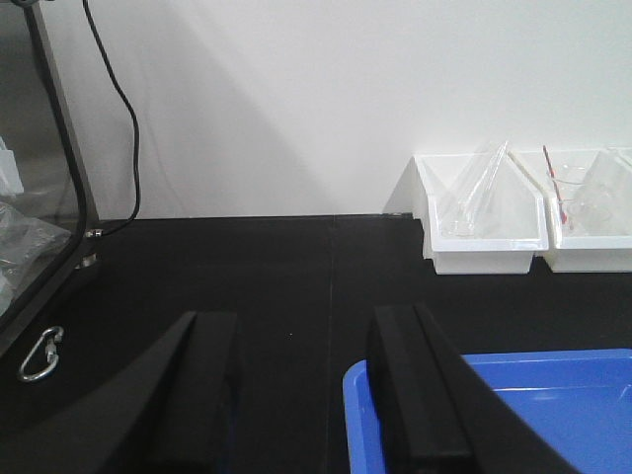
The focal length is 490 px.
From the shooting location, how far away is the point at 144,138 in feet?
2.858

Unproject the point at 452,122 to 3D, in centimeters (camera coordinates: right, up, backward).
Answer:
(25.1, 15.7, -82.7)

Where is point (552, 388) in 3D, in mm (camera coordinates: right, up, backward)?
(260, -181, -514)

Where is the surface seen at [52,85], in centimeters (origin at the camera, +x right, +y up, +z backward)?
(-36.9, 19.1, -72.2)

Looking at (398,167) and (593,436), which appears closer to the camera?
(593,436)

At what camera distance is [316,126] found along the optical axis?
844 mm

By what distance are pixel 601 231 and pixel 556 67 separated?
0.267m

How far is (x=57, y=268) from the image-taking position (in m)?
0.690

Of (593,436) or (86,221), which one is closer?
(593,436)

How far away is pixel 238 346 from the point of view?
0.352 feet

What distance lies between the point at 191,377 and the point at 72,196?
2.539ft

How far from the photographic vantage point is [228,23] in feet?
2.548

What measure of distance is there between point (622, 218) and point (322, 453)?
0.579m

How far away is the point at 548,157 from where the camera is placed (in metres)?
0.824

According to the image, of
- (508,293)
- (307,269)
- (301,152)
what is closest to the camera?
(508,293)

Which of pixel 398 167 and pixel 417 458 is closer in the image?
pixel 417 458

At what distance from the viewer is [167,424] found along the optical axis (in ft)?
0.255

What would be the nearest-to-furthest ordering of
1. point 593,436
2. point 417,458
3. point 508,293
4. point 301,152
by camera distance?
point 417,458
point 593,436
point 508,293
point 301,152

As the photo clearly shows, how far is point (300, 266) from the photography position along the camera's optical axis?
0.766 meters

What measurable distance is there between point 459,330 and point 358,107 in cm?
40.3

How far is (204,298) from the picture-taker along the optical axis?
2.314 ft

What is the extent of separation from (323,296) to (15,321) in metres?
0.389
